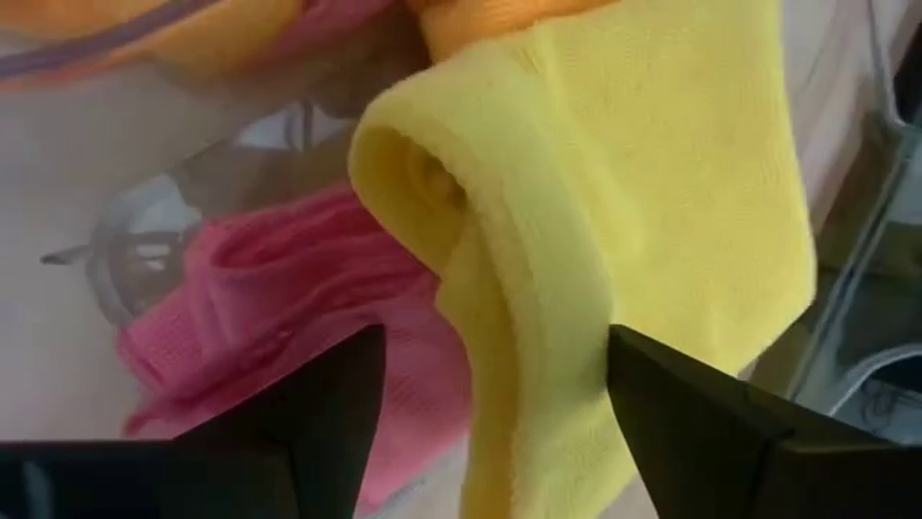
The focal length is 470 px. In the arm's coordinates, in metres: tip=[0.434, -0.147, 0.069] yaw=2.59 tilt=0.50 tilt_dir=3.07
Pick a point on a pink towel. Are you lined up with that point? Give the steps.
Pink towel: pixel (303, 274)
Where the gripper would land: (505, 341)
Offset right in the picture ≈ -0.041 m
Offset up in the picture ≈ 0.015 m
Picture right, in the arm's axes = (cos(yaw), sin(yaw)) = (cos(2.59), sin(2.59)) = (-0.852, 0.524)
Picture up, in the arm's axes = (-sin(yaw), cos(yaw)) = (-0.524, -0.852)
Move = offset right × picture right + offset up × picture up = -0.041 × (-0.852, 0.524) + 0.015 × (-0.524, -0.852) = (0.027, -0.034) m
New position = tip + move = (0.434, -0.147) + (0.027, -0.034) = (0.461, -0.181) m
Length of the move = √(0.027² + (-0.034)²) = 0.043 m
Lined up (within 0.02 m)? 0.043 ≥ 0.02, so no
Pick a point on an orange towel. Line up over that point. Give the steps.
Orange towel: pixel (458, 22)
Where the gripper would land: (505, 341)
Offset right in the picture ≈ 0.002 m
Offset up in the picture ≈ 0.080 m
Picture right, in the arm's axes = (cos(yaw), sin(yaw)) = (cos(2.59), sin(2.59)) = (-0.852, 0.524)
Picture up, in the arm's axes = (-sin(yaw), cos(yaw)) = (-0.524, -0.852)
Move = offset right × picture right + offset up × picture up = 0.002 × (-0.852, 0.524) + 0.080 × (-0.524, -0.852) = (-0.044, -0.067) m
New position = tip + move = (0.434, -0.147) + (-0.044, -0.067) = (0.390, -0.214) m
Length of the move = √((-0.044)² + (-0.067)²) = 0.080 m
Already lined up (within 0.02 m)? 0.080 ≥ 0.02, so no
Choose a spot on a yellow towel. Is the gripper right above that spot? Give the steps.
Yellow towel: pixel (574, 163)
Where the gripper would land: (505, 341)
Offset right in the picture ≈ 0.025 m
Offset up in the picture ≈ 0.042 m
Picture right, in the arm's axes = (cos(yaw), sin(yaw)) = (cos(2.59), sin(2.59)) = (-0.852, 0.524)
Picture up, in the arm's axes = (-sin(yaw), cos(yaw)) = (-0.524, -0.852)
Move = offset right × picture right + offset up × picture up = 0.025 × (-0.852, 0.524) + 0.042 × (-0.524, -0.852) = (-0.043, -0.023) m
New position = tip + move = (0.434, -0.147) + (-0.043, -0.023) = (0.391, -0.170) m
Length of the move = √((-0.043)² + (-0.023)²) = 0.049 m
Lined up (within 0.02 m)? 0.049 ≥ 0.02, so no
